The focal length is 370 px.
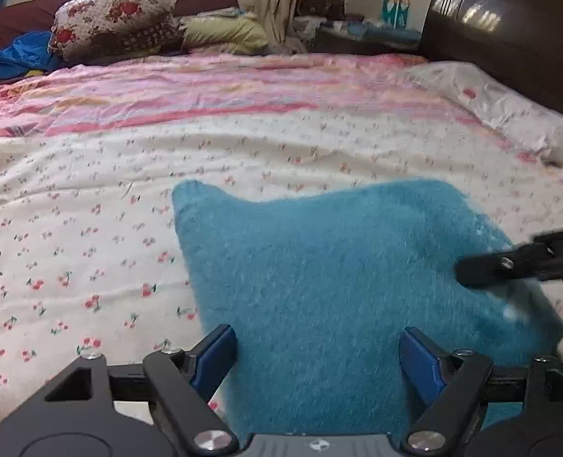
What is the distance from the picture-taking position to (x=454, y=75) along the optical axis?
0.913 m

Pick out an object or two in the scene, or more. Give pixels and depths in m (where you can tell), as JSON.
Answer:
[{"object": "pink striped band", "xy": [218, 95]}, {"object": "cherry-print sheet", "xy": [48, 251], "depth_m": 0.290}, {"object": "fluffy teal garment", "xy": [341, 280]}]

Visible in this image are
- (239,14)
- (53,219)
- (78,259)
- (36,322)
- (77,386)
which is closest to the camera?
(77,386)

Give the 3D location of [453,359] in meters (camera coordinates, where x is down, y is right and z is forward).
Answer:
(0.040, 0.052, 0.097)

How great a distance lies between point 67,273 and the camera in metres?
0.271

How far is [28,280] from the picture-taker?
25.6 cm

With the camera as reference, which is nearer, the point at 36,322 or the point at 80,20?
the point at 36,322

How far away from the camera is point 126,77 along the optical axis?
31.50 inches

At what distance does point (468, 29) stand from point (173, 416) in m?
1.572

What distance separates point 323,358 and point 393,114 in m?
0.674

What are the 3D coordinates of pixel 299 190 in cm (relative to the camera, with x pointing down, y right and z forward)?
(-4.3, 2.0, 41.6)

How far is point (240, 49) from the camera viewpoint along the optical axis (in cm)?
149.5

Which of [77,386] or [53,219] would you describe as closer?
[77,386]

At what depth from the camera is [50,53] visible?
130.6 centimetres

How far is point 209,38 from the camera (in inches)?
56.93

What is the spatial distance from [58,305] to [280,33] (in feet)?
6.706

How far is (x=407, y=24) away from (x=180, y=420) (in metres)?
2.065

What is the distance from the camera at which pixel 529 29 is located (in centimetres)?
91.1
